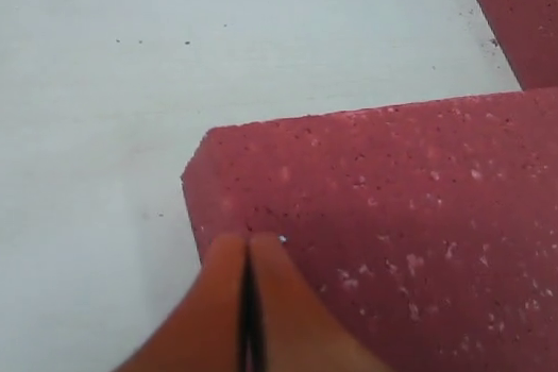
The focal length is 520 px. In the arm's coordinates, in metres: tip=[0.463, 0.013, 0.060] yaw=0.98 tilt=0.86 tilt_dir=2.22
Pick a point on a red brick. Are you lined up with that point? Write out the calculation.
Red brick: at (430, 217)
Where the gripper would land if lowered vertically: (170, 312)
Gap right in the picture: about 0.074 m
Gap up in the picture: about 0.028 m
Picture right, in the arm's axes = (cos(yaw), sin(yaw)) = (cos(0.98), sin(0.98)) = (0.557, 0.830)
Picture up, in the arm's axes = (-sin(yaw), cos(yaw)) = (-0.830, 0.557)
Move = gap right * picture right + gap up * picture up = 0.074 * (0.557, 0.830) + 0.028 * (-0.830, 0.557) = (0.018, 0.077) m
Target = tip + move = (0.463, 0.013) + (0.018, 0.077) = (0.481, 0.090) m
Distance to move = sqrt(0.018^2 + 0.077^2) = 0.079 m
Lined up (within 0.02 m)? 0.079 >= 0.02, so no
